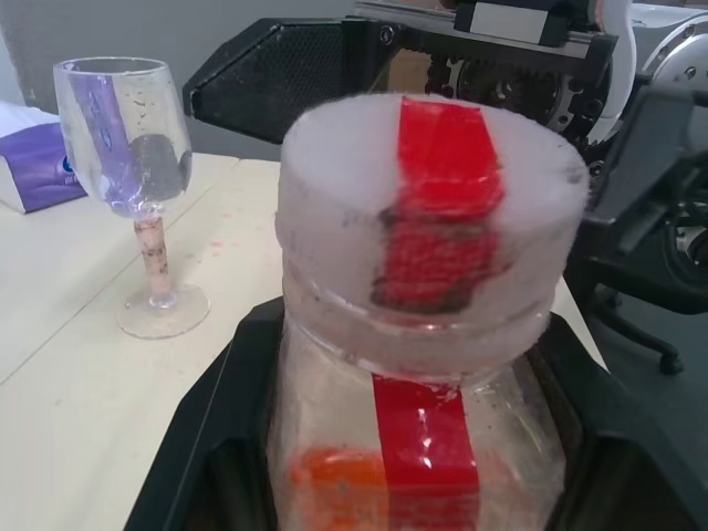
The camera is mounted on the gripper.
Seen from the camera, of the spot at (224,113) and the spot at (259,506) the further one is the spot at (224,113).
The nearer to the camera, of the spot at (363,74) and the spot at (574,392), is the spot at (574,392).
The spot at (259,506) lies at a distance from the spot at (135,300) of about thirty-two centimetres.
